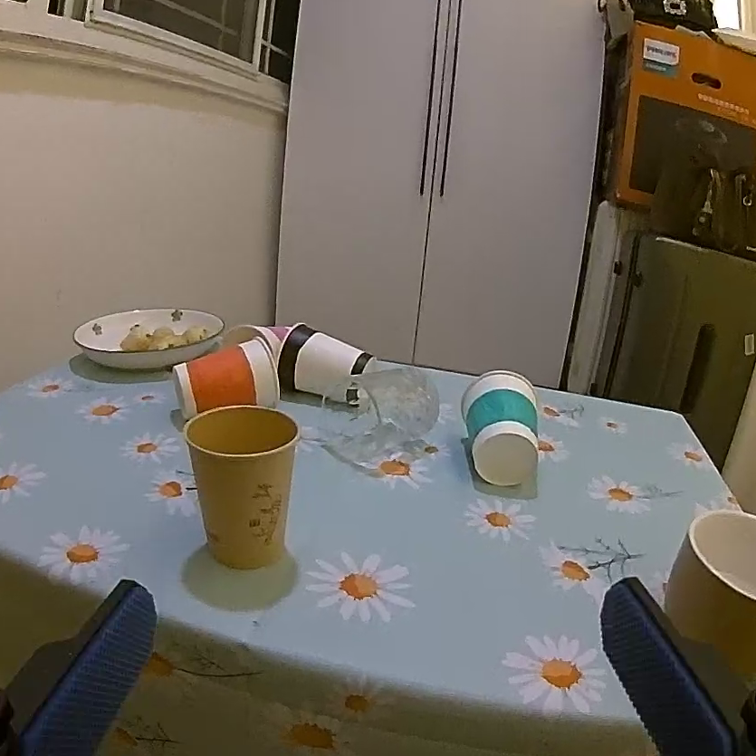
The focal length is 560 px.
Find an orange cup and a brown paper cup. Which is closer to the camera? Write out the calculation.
Orange cup: at (237, 374), depth ≈ 50.9 cm
Brown paper cup: at (237, 512), depth ≈ 31.5 cm
Compare the depths: 31.5 < 50.9
Closer: brown paper cup
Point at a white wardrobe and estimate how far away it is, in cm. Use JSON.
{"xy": [449, 34], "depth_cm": 140.5}
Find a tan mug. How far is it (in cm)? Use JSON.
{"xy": [745, 569], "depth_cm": 30.0}
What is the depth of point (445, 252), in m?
1.705
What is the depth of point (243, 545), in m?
0.328
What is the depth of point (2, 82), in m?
0.607
